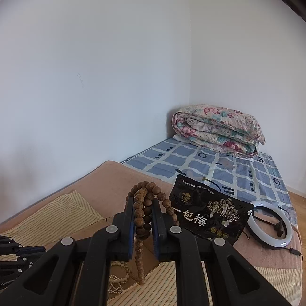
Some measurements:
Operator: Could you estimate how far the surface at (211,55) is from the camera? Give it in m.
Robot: 1.173
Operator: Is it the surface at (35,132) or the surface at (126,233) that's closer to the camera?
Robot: surface at (126,233)
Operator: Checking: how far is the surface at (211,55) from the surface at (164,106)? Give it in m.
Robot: 0.859
